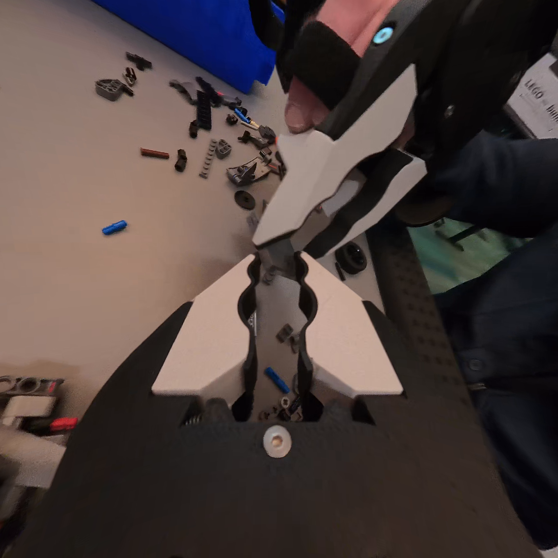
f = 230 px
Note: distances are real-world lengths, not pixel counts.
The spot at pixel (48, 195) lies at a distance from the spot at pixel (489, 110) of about 273 millimeters.
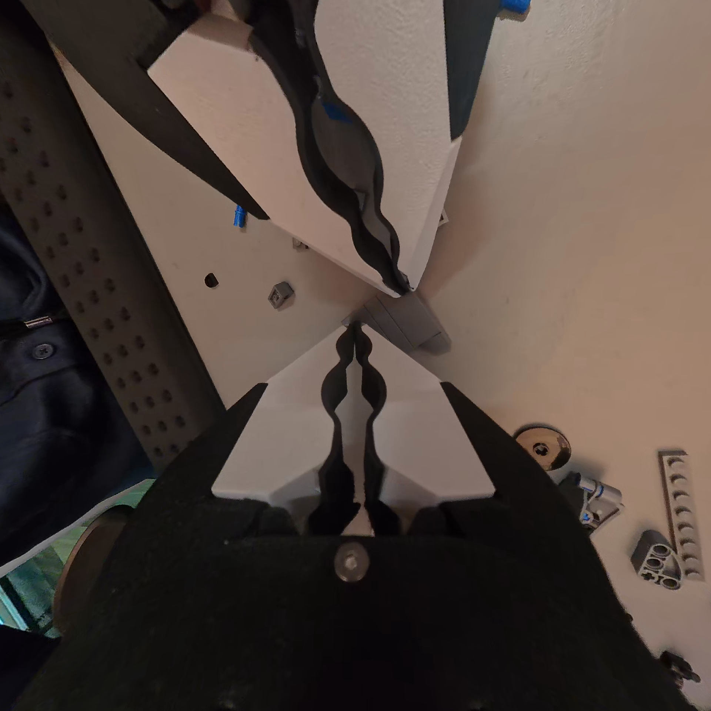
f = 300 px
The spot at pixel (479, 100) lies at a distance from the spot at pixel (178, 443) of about 277 millimeters.
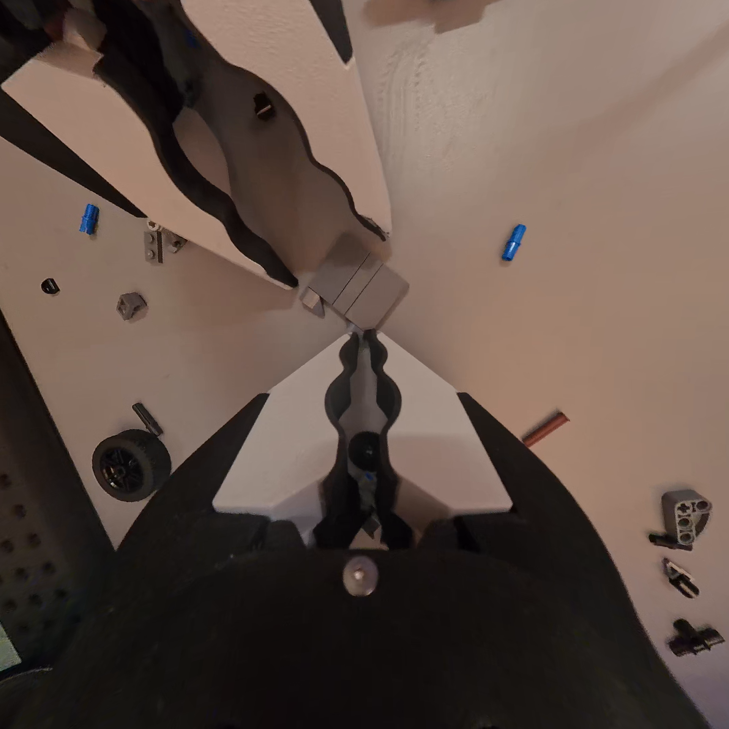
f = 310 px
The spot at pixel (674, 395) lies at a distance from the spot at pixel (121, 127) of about 236 millimeters.
